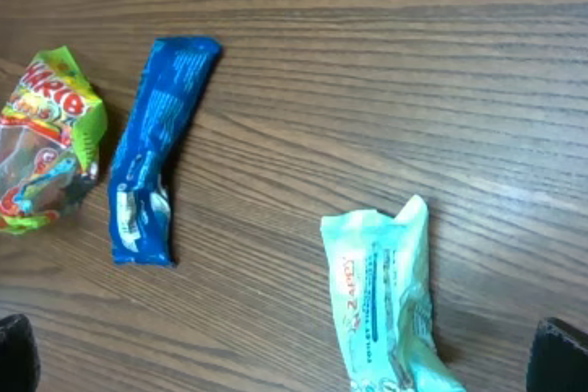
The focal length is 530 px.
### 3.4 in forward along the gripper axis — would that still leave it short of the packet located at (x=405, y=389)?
yes

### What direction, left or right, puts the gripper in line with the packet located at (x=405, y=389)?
right

